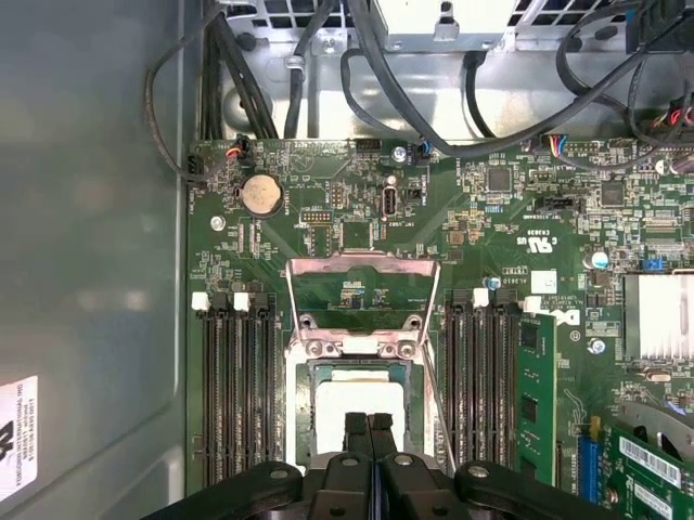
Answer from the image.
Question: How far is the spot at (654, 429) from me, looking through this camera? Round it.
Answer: Around 7 inches.

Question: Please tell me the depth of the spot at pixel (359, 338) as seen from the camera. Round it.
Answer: Around 8 inches.

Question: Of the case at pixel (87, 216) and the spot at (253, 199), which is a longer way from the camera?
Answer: The spot at (253, 199).

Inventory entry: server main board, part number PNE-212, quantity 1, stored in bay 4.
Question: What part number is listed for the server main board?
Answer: The part number listed is PNE-212.

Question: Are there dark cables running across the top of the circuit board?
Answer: Yes, several dark cables run across the top of the board.

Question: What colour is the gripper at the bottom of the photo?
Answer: The gripper is black.

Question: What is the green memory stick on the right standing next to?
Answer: A bank of dark memory slots

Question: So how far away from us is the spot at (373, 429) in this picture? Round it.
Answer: Around 6 inches.

